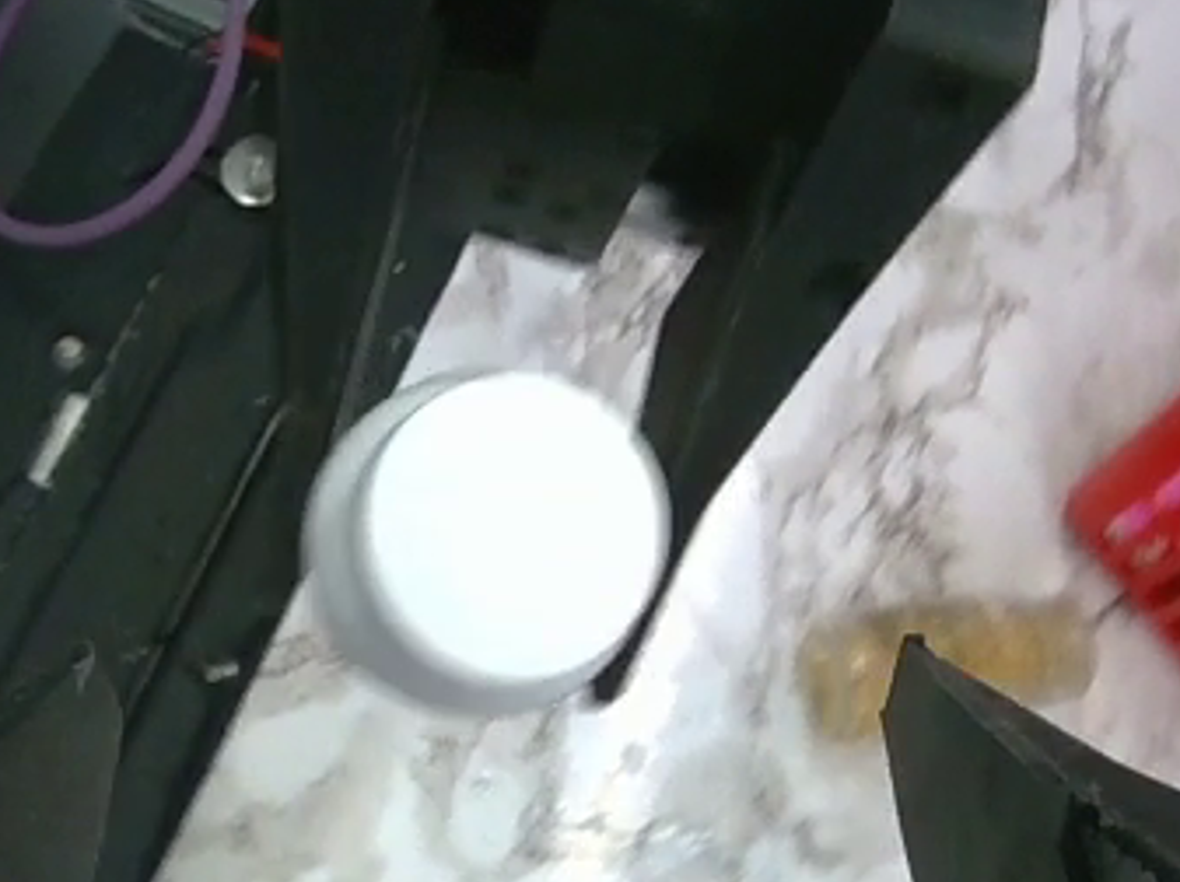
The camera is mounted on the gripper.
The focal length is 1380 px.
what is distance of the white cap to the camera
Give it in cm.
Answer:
~16.9 cm
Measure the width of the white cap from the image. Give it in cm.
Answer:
~4.6 cm
